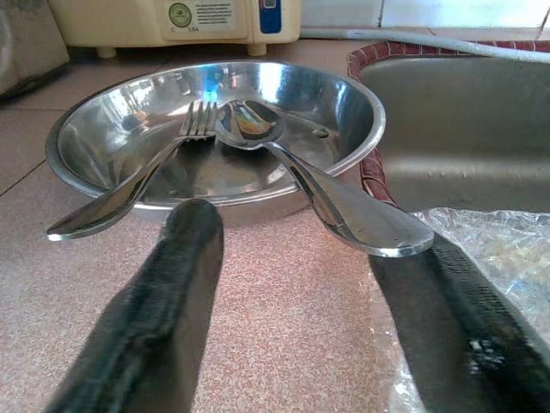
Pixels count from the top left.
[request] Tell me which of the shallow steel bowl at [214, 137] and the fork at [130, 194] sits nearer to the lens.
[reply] the fork
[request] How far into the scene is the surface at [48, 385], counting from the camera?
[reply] 105 millimetres
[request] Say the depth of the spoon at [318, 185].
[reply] 121 millimetres
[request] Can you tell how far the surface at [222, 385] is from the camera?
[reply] 103 millimetres
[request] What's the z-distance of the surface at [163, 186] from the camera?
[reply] 181 millimetres
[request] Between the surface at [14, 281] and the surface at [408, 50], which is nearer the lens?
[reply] the surface at [14, 281]
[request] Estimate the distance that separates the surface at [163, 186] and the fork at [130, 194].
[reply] 56 millimetres
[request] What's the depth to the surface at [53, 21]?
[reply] 299 millimetres
